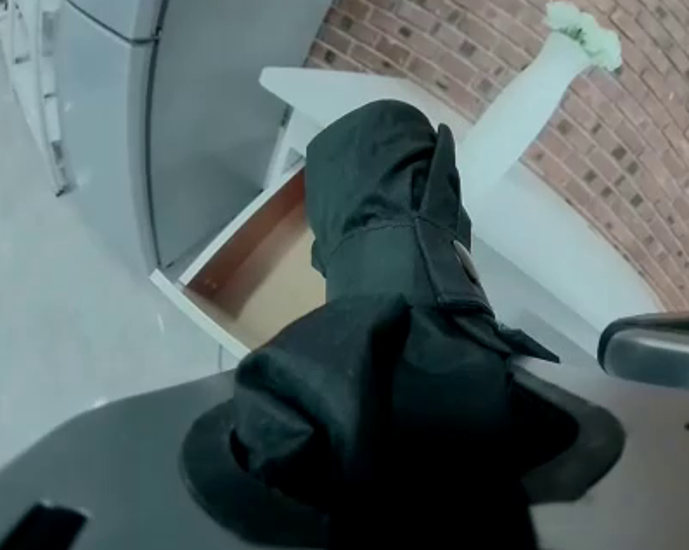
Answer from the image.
Does the surface at [610, 165] appear closer to the camera than the surface at [553, 19] in this picture? (Y/N) N
How far does the surface at [315, 71] lie from the point of view of this shot? A rough figure will do. 0.29 metres
I'd like the distance from the camera to the open wooden drawer at pixel [264, 263]. A rough figure will do. 0.43 metres
Compare the depth of the surface at [182, 218] and the surface at [360, 128]. Which is farther? the surface at [182, 218]
i need the depth for the surface at [241, 101]
A rough figure will do. 0.58 metres
How far away does the surface at [572, 170] sit from the point where this was shot? A rough figure will do. 0.56 metres
What's the as-the-crow-flies distance from the surface at [610, 165] to the surface at [182, 218]? A rough figure will do. 1.30 metres
Length of the straight line joining the surface at [572, 170] and the open wooden drawer at pixel [264, 263]? A rough figure will do. 0.87 metres
